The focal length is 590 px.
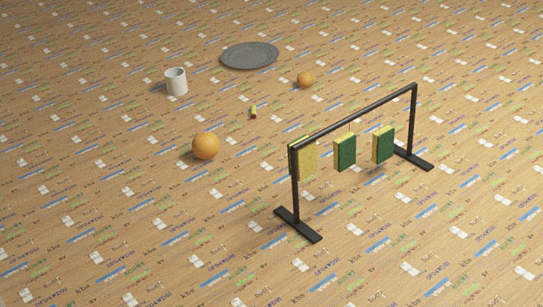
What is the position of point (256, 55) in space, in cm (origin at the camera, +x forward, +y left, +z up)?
(227.3, 5.8, 37.4)

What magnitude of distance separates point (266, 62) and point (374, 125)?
551 millimetres

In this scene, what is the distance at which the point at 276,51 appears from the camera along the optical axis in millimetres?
2267

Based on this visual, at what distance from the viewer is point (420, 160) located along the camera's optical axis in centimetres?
166.9

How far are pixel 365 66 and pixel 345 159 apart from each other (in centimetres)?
78.0

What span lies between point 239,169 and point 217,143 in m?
0.101

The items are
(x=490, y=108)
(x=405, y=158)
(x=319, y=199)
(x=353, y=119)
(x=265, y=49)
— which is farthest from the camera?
(x=265, y=49)

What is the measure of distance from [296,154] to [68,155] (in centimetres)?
82.3

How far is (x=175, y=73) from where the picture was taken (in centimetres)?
209.6

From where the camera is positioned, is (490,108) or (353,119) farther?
(490,108)

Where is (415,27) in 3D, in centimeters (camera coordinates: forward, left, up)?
(238.7, -57.8, 50.6)

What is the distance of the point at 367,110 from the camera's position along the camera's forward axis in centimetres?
146.6

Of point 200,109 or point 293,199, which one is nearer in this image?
point 293,199

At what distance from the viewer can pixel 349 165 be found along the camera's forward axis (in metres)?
1.492

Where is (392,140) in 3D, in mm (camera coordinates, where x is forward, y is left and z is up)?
(1602, -326, 35)

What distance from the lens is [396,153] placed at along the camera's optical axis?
171.2 centimetres

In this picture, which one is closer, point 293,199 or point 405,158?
point 293,199

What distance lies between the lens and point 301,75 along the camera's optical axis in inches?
79.86

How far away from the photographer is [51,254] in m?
1.482

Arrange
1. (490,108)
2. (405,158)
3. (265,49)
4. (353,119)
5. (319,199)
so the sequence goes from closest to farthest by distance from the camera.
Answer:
1. (353,119)
2. (319,199)
3. (405,158)
4. (490,108)
5. (265,49)

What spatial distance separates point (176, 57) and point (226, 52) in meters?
0.199

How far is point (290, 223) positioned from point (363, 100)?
64.4 centimetres

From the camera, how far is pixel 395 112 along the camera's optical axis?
6.227 feet
